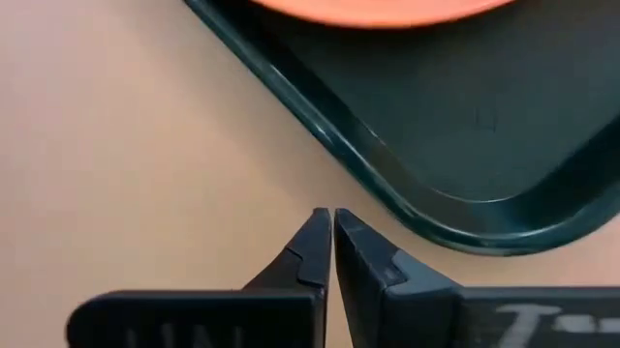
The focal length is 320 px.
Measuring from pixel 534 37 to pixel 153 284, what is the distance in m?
0.253

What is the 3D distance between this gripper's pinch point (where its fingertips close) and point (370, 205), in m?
0.071

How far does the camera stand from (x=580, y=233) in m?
0.157

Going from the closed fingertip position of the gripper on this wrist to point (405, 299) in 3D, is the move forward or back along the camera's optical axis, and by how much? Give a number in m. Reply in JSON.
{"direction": "back", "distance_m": 0.060}

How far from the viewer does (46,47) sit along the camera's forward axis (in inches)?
7.45

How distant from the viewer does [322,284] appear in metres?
0.061

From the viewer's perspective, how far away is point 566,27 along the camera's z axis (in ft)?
0.495

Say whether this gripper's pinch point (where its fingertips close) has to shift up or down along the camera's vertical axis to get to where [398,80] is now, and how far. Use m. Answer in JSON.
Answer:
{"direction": "up", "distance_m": 0.067}

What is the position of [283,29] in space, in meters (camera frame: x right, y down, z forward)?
(-0.013, -0.076, 0.164)

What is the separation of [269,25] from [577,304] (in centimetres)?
16.7

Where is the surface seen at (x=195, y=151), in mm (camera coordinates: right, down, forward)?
(-67, -14, 185)

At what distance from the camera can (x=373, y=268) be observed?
65 mm

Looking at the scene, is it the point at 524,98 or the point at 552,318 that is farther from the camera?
the point at 524,98

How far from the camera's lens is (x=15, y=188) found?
0.199 metres

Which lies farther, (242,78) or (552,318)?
(242,78)

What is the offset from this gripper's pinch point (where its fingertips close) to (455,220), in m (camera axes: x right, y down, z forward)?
(0.064, 0.005, 0.049)

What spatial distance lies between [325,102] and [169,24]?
10.4cm

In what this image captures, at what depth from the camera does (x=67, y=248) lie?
200mm

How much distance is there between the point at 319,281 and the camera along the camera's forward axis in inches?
2.40

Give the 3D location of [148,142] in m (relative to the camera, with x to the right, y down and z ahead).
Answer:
(-0.095, -0.019, 0.187)

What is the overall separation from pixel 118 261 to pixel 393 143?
0.182 meters

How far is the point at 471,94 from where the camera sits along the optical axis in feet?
0.519

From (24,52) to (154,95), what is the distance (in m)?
0.088

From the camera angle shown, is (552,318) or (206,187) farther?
(206,187)

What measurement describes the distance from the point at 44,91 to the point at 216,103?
4.38 inches
